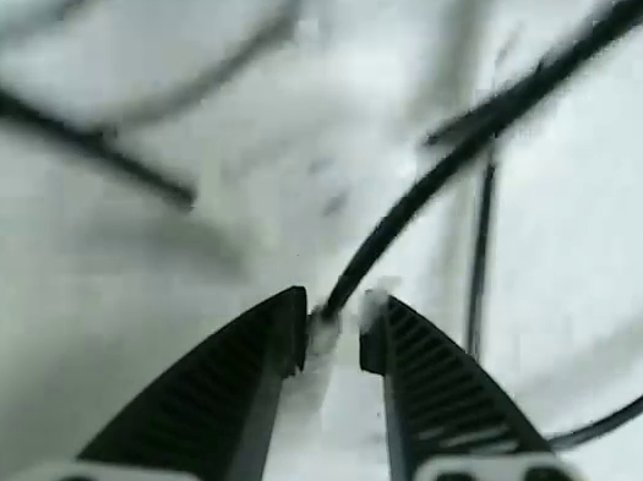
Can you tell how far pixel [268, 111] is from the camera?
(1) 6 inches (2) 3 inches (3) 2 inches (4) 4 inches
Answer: 1
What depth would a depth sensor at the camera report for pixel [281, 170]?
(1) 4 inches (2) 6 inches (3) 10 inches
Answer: 2
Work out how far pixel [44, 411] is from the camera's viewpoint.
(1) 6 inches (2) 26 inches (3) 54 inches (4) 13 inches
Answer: 1
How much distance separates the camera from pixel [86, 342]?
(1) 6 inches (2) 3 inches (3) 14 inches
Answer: 1
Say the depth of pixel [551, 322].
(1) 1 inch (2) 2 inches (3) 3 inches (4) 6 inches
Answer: 4
